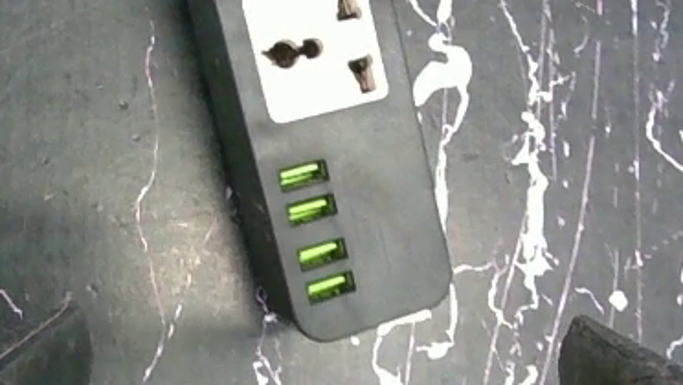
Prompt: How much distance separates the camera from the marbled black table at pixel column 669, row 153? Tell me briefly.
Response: It's 29.3 centimetres away.

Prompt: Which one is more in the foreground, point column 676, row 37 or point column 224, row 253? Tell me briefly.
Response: That's point column 224, row 253.

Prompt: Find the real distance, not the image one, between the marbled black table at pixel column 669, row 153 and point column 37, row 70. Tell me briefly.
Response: Straight line: 21.8 centimetres.

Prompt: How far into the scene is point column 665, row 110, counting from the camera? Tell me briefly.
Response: I'd say 29.4 centimetres.

